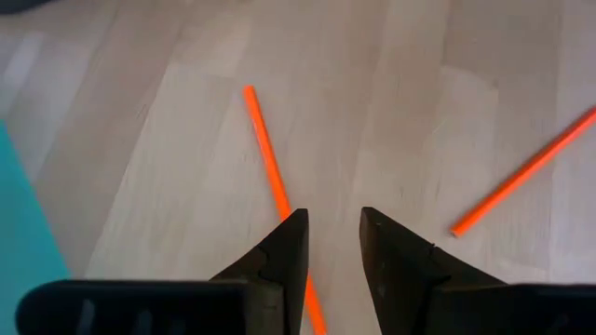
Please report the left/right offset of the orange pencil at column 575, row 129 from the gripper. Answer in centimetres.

Maybe 19.9 centimetres to the right.

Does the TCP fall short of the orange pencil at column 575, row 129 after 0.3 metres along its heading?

No

